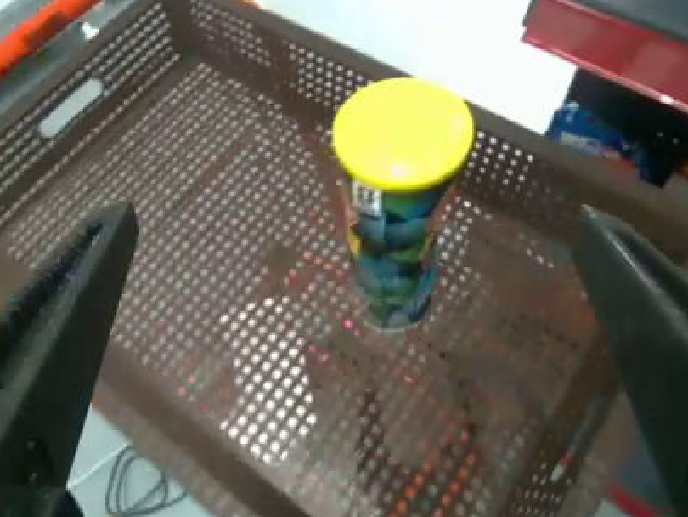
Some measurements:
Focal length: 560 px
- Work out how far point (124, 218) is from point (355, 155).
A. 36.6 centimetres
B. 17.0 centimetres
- B
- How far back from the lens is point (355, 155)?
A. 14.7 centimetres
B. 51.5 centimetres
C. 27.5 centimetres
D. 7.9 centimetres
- C
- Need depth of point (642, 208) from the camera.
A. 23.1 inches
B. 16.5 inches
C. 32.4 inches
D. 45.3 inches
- B
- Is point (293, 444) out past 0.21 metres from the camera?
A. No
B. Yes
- B
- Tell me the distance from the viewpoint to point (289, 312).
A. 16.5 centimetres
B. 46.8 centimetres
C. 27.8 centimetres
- B
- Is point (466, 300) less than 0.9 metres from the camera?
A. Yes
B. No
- A
